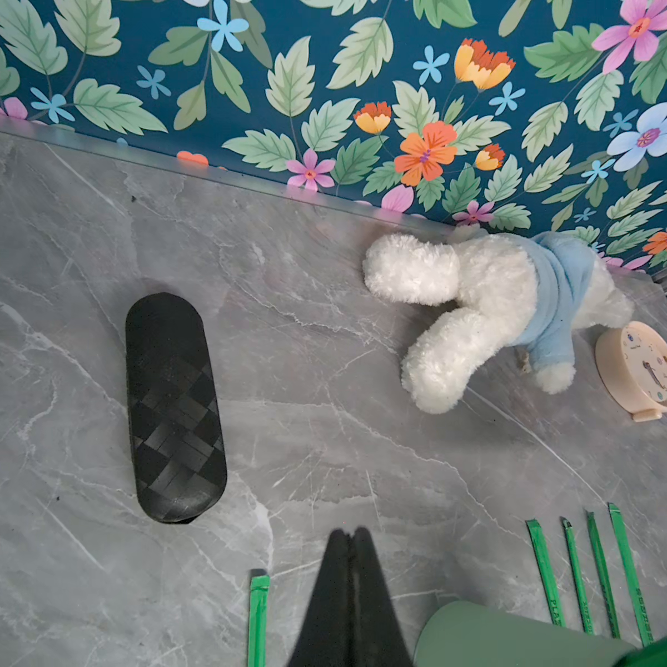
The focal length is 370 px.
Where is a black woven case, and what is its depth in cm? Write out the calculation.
Location: (174, 404)
Edges: (155, 293), (188, 522)
Apparent size = √((188 - 155)² + (522 - 293)²) = 231 px
Real size ≈ 16.5 cm
Depth = focal length × real size / apparent size = 370 × 16.5 / 231 = 26.4 cm
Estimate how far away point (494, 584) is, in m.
0.35
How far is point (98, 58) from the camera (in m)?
0.31
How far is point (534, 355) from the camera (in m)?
0.41
